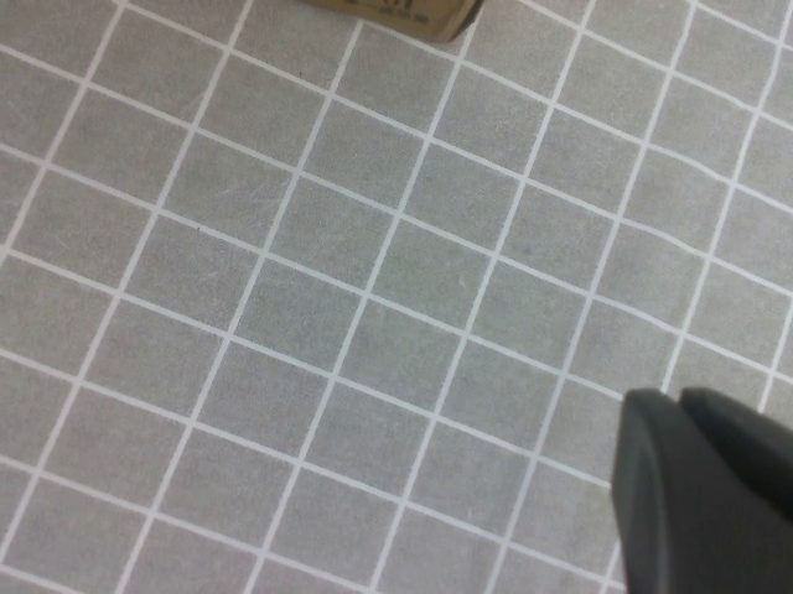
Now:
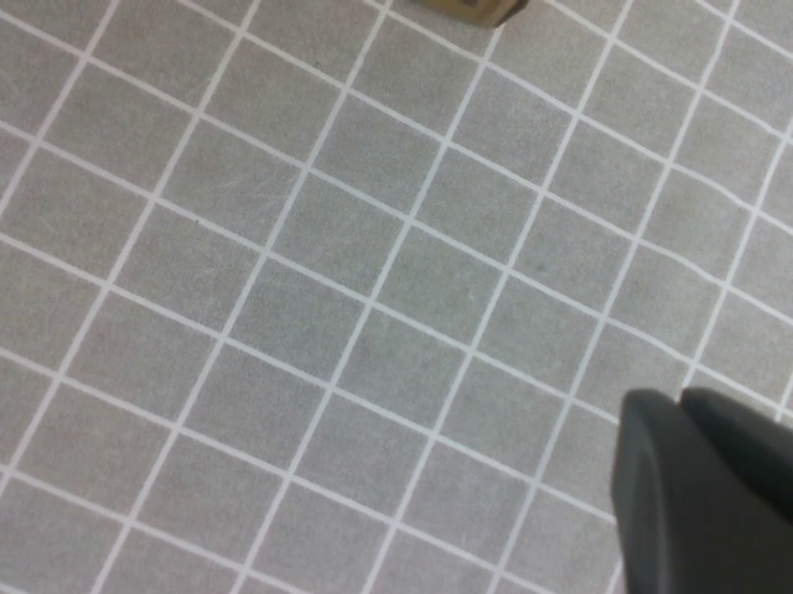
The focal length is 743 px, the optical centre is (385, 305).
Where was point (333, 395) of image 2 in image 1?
[336, 384]
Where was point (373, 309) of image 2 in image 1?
[369, 301]
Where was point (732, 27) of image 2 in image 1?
[698, 10]
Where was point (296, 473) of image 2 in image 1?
[306, 459]
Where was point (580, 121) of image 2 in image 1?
[556, 110]
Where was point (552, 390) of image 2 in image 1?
[545, 367]
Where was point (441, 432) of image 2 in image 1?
[442, 413]
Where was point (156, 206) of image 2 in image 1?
[159, 217]
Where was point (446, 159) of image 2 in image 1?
[429, 154]
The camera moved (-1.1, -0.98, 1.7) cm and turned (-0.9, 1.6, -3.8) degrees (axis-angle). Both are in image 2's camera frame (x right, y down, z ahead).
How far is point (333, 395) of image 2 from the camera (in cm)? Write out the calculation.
In image 1: (336, 384)
Lens distortion: small
Corrected for the turn = (336, 384) rotated by (0.9, -1.6, 3.8) degrees = (310, 368)
Disparity in y = 368 - 395 = -27 px
Pixels from centre = 368 - 305 = 63 px
Depth = (focal length * move down - pixels from centre * move ahead) / disparity = (743 * (-0.98) - 63 * 1.7) / (-27) = (-728.14 - 107.1) / (-27) = -835.24 / (-27) = 30.9 cm
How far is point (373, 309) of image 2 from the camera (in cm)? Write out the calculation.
In image 1: (369, 301)
Lens distortion: small
Corrected for the turn = (369, 301) rotated by (0.9, -1.6, 3.8) degrees = (349, 288)
Disparity in x = 349 - 373 = -24 px
Pixels from centre = 349 - 385 = -36 px
Depth = (focal length * move right - pixels from centre * move ahead) / disparity = (743 * (-1.1) - (-36) * 1.7) / (-24) = (-817.3 - (-61.2)) / (-24) = -756.1 / (-24) = 31.5 cm
